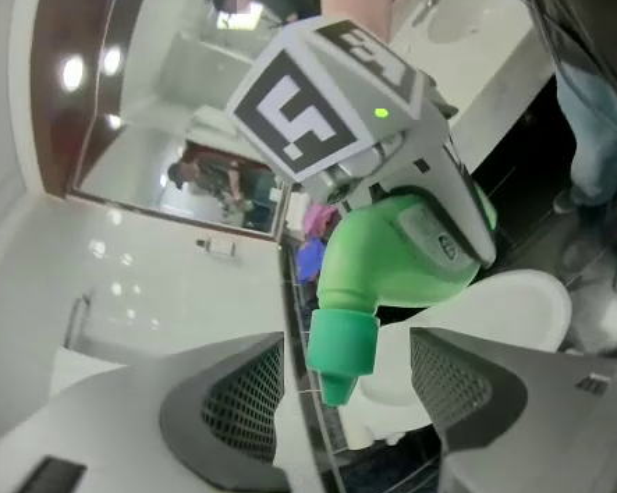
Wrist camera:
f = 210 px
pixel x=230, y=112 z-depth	11.3 cm
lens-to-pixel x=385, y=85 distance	8.2 cm
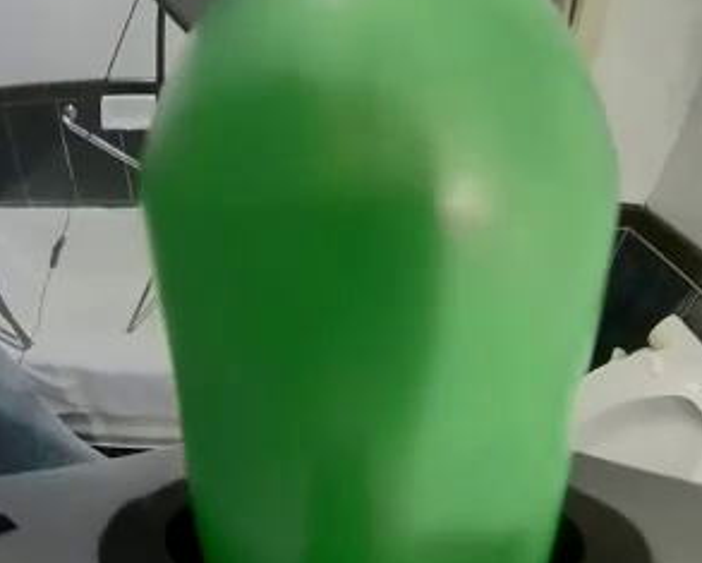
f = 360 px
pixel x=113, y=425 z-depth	95.5 cm
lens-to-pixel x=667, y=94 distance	49.3 cm
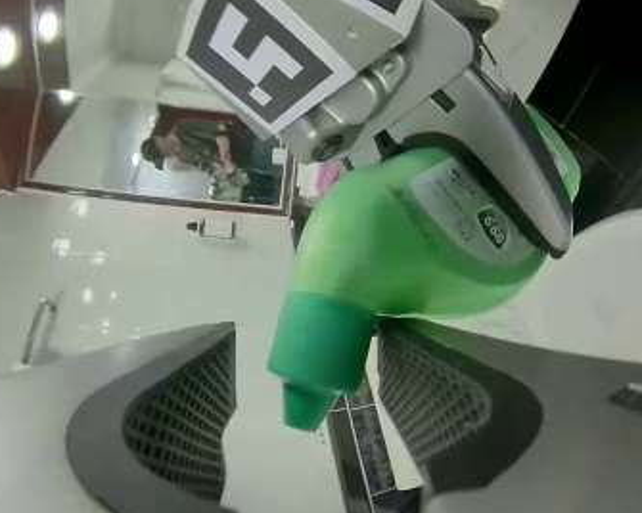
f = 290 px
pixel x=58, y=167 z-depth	83.3 cm
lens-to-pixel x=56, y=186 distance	81.9 cm
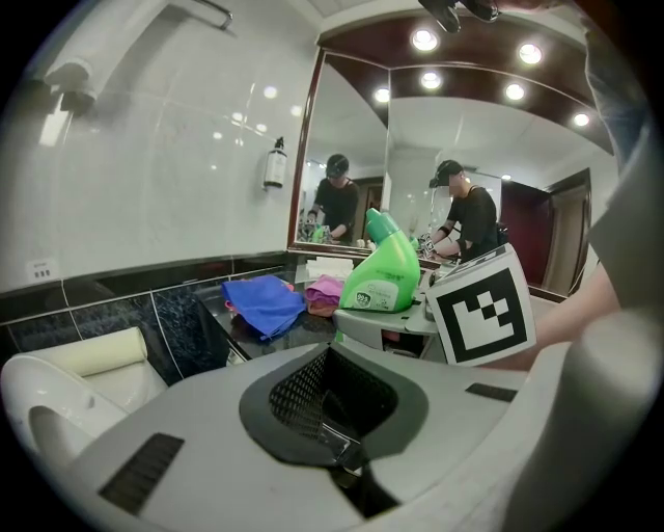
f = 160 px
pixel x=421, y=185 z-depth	168.1 cm
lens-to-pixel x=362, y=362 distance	7.8 cm
